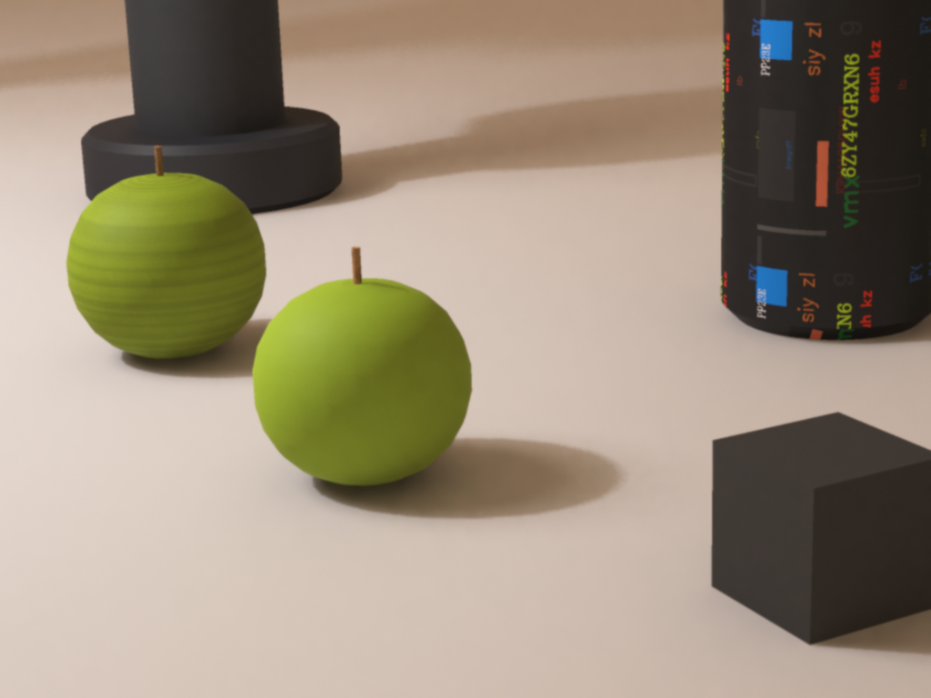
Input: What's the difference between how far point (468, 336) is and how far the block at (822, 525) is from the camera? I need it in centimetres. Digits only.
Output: 25.1
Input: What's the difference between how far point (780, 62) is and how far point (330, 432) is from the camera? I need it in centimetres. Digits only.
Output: 12.3
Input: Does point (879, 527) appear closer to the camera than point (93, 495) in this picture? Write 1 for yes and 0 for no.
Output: 1
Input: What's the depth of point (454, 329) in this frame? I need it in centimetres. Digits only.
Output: 49.5
